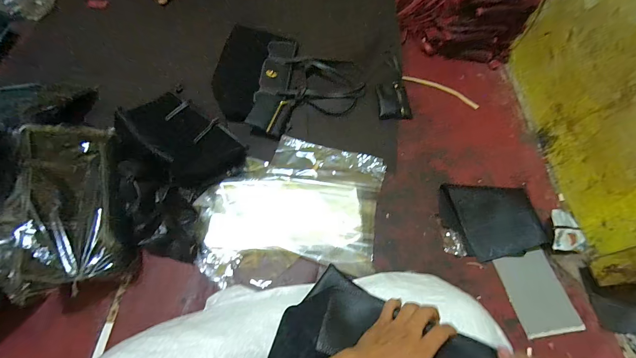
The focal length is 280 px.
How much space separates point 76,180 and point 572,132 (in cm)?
121.9

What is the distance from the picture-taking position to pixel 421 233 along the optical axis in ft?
2.30

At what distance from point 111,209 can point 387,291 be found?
59.7 centimetres

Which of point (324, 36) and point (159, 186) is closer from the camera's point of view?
point (159, 186)

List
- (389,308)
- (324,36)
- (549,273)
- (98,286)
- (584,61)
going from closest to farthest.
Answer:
(389,308) < (98,286) < (549,273) < (584,61) < (324,36)

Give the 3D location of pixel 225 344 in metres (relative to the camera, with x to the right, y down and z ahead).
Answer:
(-0.137, 0.246, 0.419)

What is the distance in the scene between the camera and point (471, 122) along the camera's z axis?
2.957 feet

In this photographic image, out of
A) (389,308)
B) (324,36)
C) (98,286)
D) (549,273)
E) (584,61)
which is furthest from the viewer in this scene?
(324,36)

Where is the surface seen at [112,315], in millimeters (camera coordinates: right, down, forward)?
(-438, 291, 601)

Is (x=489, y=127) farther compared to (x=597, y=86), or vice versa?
(x=489, y=127)

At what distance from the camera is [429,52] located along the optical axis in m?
1.08

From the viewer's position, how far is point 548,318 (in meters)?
0.62

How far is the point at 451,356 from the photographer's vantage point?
0.41 metres

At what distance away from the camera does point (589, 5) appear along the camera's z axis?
0.72 meters

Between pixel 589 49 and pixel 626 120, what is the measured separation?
0.23 m

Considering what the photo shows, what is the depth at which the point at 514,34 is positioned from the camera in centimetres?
97.2

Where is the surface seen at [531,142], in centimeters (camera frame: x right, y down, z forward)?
(67.5, -11.7, 89.2)

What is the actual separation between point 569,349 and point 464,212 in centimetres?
33.9

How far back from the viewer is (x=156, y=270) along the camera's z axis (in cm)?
64.9

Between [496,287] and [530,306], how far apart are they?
74 mm

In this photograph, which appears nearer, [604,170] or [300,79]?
[604,170]

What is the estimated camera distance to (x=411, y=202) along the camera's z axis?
2.412 feet

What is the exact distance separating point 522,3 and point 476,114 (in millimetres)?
383
